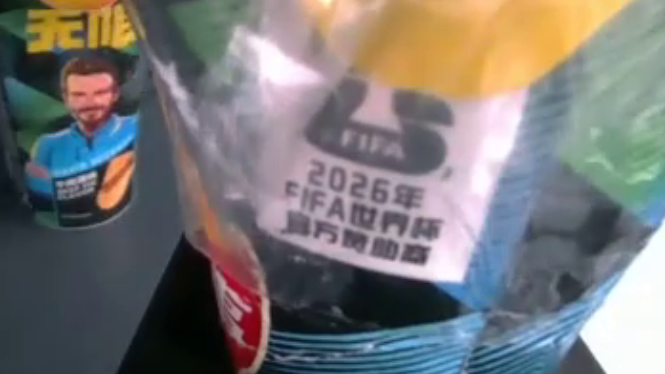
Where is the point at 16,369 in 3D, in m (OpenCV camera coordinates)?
(-0.147, 0.085, 0.278)

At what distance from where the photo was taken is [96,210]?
337 mm

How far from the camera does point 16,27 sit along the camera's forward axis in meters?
0.249

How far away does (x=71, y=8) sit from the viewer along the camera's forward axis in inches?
9.86

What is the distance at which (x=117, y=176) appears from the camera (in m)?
0.334

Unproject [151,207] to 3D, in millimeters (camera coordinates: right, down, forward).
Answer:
(-108, 12, 366)

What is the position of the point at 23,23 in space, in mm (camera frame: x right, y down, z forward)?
(-127, -67, 248)

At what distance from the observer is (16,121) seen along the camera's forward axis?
286 mm

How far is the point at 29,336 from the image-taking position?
29.1 cm

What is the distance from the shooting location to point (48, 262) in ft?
1.056

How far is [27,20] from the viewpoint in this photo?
9.72 inches

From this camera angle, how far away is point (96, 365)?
289mm
